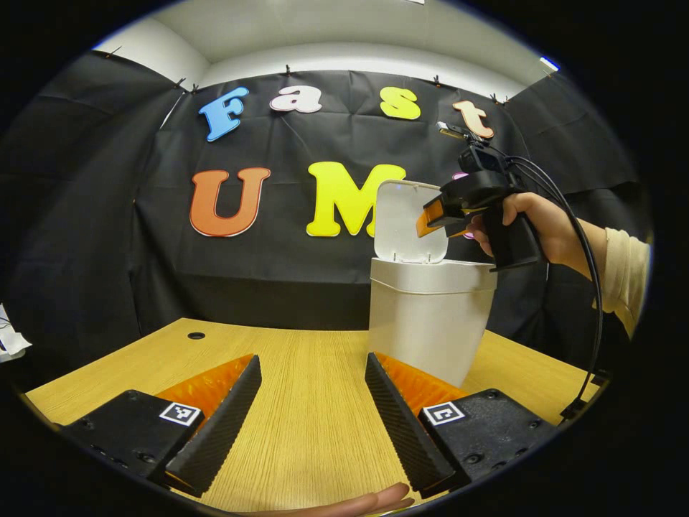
I'd like the distance from the camera to the bench at (306,358).
Options: 40.0 inches | 83.8 inches | 9.1 inches | 19.1 inches
=> 19.1 inches
I'd like the distance from the camera to the spot at pixel (232,231).
Options: 58.4 inches | 26.4 inches | 39.3 inches
=> 26.4 inches
I'd like the distance from the camera to the spot at pixel (399,115).
Options: 67.2 inches | 29.0 inches | 19.0 inches | 44.1 inches
=> 29.0 inches
I'd like the distance from the camera to the spot at pixel (325,146).
Options: 42.1 inches | 28.3 inches
=> 28.3 inches
I'd like the distance from the camera to the spot at pixel (293,397).
Options: 7.4 inches | 36.7 inches | 12.6 inches | 21.5 inches
=> 12.6 inches
I'd like the distance from the camera to the spot at pixel (504,319).
Options: 13.5 inches | 42.0 inches | 19.7 inches | 28.7 inches
=> 28.7 inches
